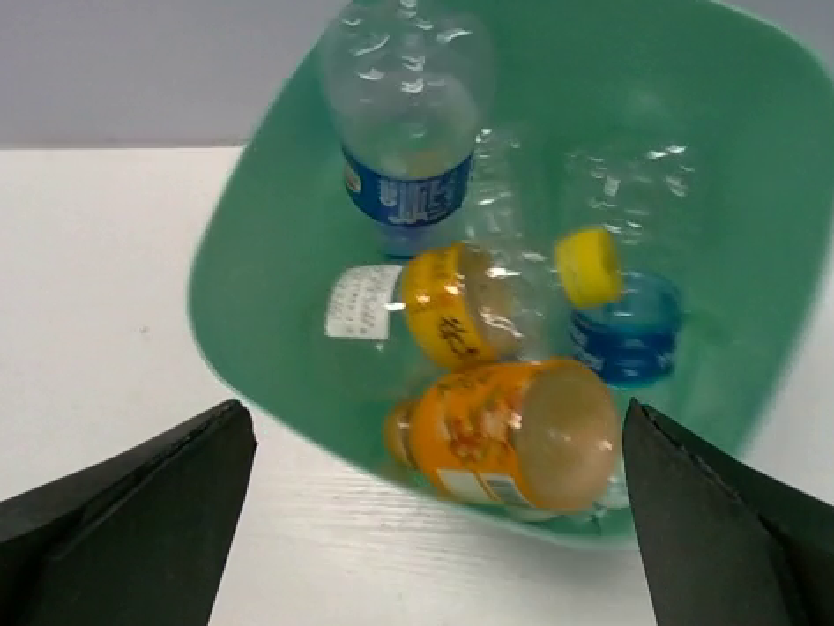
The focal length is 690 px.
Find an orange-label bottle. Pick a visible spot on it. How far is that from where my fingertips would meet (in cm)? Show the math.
Where the fingertips would meet: at (436, 419), depth ~ 14.9 cm
Orange-label bottle: at (462, 424), depth ~ 27.5 cm
Forward = object depth - fingertip depth = 27.5 - 14.9 = 12.6 cm
Right of the fingertips ~ 0.5 cm
Down from the fingertips ~ 1.6 cm
Distance = sqrt(forward**2 + right**2 + down**2) = sqrt(12.6**2 + 0.5**2 + 1.6**2) = 12.7 cm
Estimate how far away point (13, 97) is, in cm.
54.7
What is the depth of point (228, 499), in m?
0.137
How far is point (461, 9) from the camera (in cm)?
30.0
